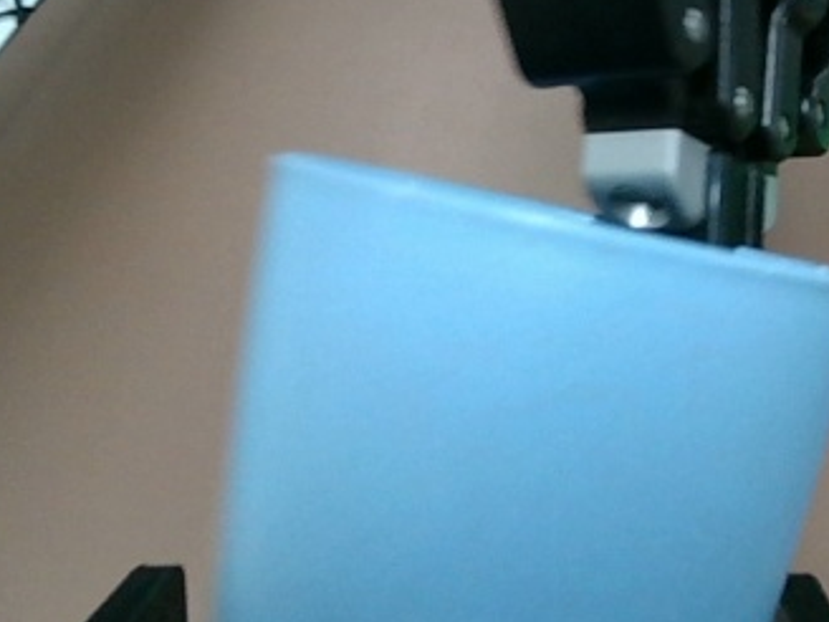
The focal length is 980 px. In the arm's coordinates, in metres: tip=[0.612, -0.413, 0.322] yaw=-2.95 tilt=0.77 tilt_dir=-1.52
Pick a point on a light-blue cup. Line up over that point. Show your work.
Light-blue cup: at (537, 428)
Going straight down, the gripper lands at: (479, 588)
Offset right in the image ≈ 0.002 m
Offset up in the image ≈ 0.000 m
Image right, in the arm's axes = (cos(yaw), sin(yaw)) = (cos(-2.95), sin(-2.95)) = (-0.982, -0.190)
Image up, in the arm's axes = (-sin(yaw), cos(yaw)) = (0.190, -0.982)
Move = offset right · image right + offset up · image up = 0.002 · (-0.982, -0.190) + 0.000 · (0.190, -0.982) = (-0.002, 0.000) m
Goal = tip + move = (0.612, -0.413) + (-0.002, 0.000) = (0.610, -0.413) m
Distance to move = √((-0.002)² + 0.000²) = 0.002 m
Lined up already (within 0.02 m)? 0.002 < 0.02, so yes
